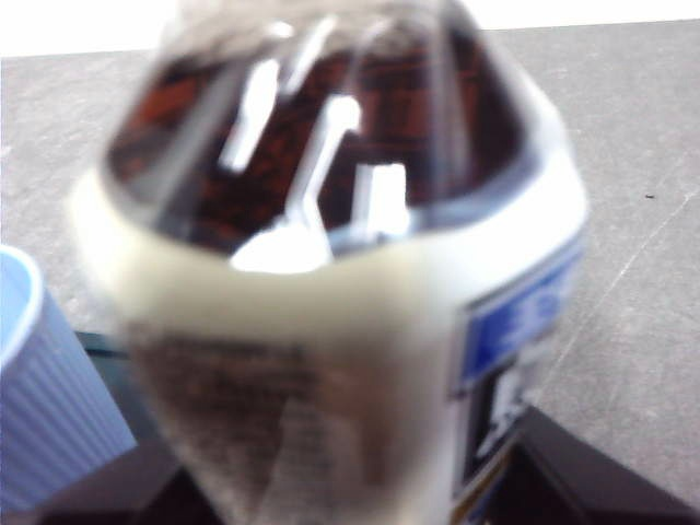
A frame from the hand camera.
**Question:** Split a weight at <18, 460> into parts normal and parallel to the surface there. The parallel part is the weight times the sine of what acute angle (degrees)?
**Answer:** Around 85 deg.

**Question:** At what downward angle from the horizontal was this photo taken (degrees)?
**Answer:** Around 44 deg.

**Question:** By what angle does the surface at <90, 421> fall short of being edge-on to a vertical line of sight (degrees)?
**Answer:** Around 5 deg.

